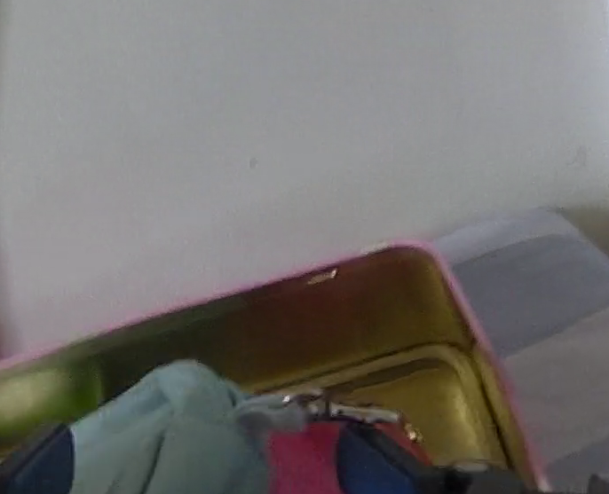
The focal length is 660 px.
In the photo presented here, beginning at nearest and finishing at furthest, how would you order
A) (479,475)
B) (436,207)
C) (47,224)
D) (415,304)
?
1. (479,475)
2. (415,304)
3. (47,224)
4. (436,207)

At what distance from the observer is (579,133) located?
32.1 cm

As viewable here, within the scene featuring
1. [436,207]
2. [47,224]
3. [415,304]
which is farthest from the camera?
[436,207]

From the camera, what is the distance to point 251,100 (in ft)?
0.90

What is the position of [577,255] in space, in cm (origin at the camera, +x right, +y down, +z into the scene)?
(13.2, 0.3, 30.0)

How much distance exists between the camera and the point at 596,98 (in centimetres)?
31.2

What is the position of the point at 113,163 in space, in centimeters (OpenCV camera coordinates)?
(-8.0, -3.6, 27.0)

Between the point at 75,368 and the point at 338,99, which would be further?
the point at 338,99

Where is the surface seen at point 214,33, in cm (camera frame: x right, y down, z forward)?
(-3.5, -8.6, 25.5)

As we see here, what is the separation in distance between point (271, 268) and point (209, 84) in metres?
0.10

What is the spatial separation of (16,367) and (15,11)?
0.468 ft

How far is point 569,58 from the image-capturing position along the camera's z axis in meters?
0.30

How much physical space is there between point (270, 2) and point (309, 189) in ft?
0.29

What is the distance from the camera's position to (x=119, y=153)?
0.882 feet

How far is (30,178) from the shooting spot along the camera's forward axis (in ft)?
0.86

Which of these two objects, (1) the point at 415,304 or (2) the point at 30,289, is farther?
(2) the point at 30,289

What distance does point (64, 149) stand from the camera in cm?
26.1

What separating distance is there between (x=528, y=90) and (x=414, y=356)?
0.15 metres

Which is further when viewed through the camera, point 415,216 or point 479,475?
point 415,216

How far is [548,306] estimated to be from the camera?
27.4 cm

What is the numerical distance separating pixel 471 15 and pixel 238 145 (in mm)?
120

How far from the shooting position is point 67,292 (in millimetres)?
294

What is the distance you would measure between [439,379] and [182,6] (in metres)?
0.17
